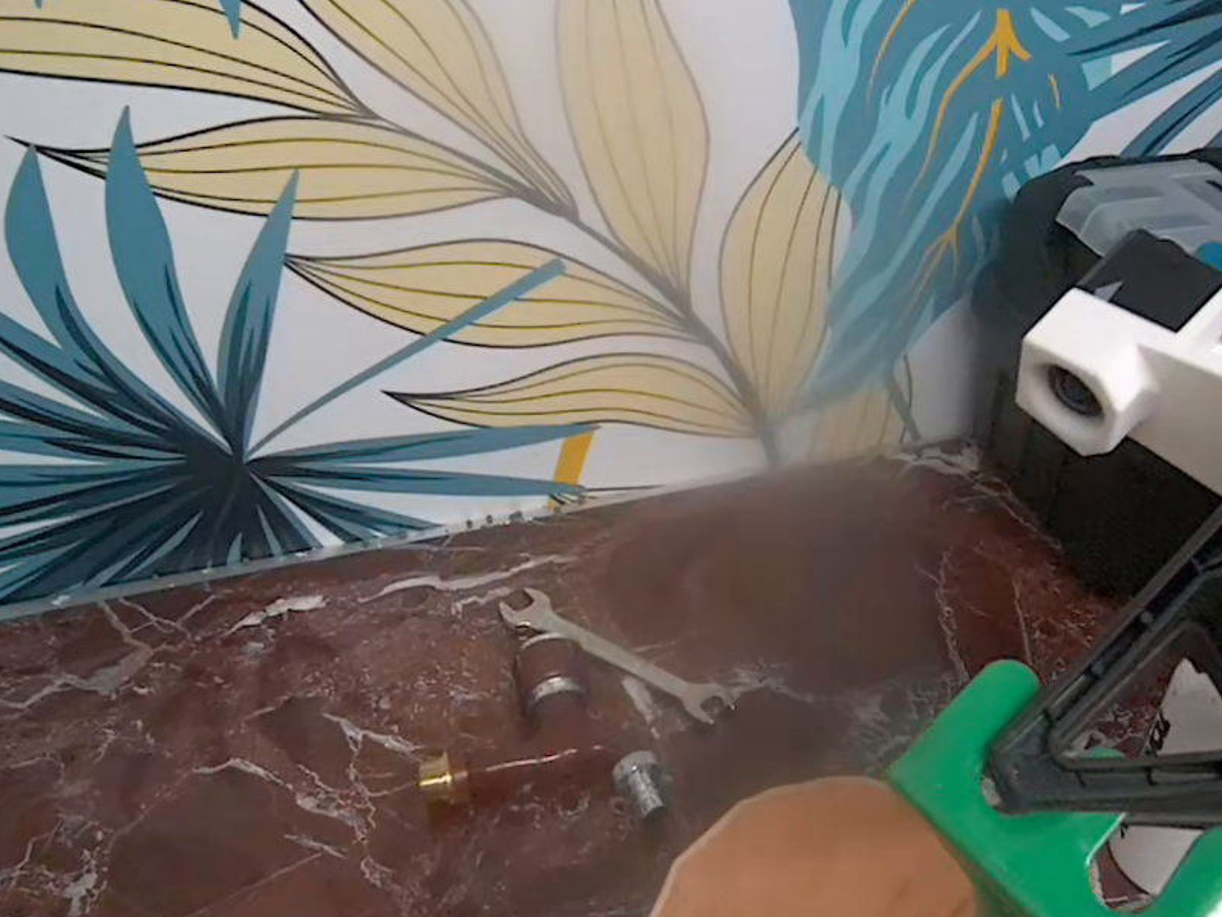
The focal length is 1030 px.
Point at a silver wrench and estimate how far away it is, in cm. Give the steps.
Position in the image: (717, 700)
Edge pixels: (523, 606), (720, 708)
Span in the image = sqrt((720 - 523)^2 + (708 - 606)^2) = 222 px
True span ≈ 12.8 cm
Distance = focal length * true span / span in the image = 1030 * 12.8 / 222 = 59.4 cm
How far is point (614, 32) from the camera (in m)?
0.557
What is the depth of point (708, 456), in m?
0.721
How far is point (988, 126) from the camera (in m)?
0.651
